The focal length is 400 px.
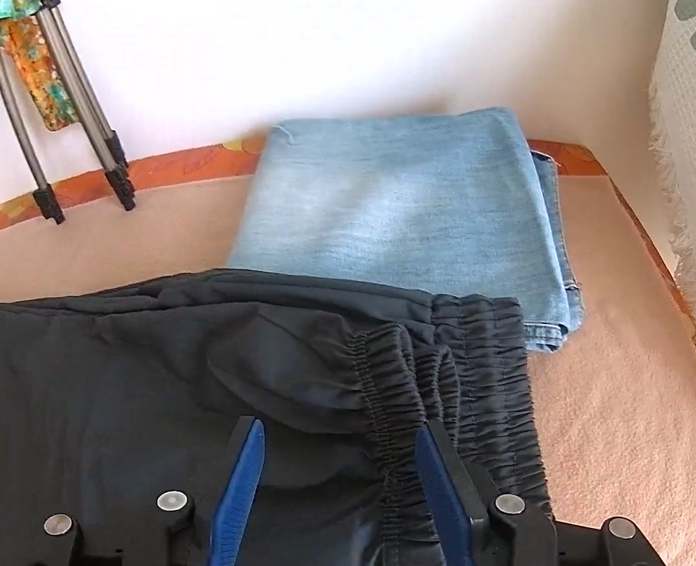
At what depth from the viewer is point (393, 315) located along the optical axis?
0.201 metres

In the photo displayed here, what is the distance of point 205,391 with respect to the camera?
205 mm

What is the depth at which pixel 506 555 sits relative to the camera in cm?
6.0

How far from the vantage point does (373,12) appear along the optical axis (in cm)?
32.0

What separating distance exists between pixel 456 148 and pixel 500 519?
0.980 ft

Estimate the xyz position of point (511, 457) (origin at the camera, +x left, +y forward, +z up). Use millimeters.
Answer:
(-78, 164, -80)

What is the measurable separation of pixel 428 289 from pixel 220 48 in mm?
313

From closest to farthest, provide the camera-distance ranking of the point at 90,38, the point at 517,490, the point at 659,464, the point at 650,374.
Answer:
the point at 517,490 < the point at 659,464 < the point at 650,374 < the point at 90,38

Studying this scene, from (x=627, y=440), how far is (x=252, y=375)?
0.231m

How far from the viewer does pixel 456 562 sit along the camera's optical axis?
0.067 metres

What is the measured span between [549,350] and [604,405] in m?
0.057

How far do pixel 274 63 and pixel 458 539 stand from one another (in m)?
0.411

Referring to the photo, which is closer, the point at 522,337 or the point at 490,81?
the point at 522,337

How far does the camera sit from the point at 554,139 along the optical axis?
1.406 feet

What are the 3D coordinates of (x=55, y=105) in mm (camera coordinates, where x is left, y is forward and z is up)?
(301, 305, 196)

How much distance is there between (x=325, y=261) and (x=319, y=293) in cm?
4.5

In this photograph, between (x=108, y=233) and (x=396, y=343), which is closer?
(x=396, y=343)

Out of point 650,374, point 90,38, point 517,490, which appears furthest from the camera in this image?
point 90,38

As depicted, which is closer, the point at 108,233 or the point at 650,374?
the point at 650,374

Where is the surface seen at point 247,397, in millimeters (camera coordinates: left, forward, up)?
(51, 194, -58)

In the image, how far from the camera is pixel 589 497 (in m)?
0.174

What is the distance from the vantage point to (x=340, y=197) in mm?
293

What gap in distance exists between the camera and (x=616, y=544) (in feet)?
0.176
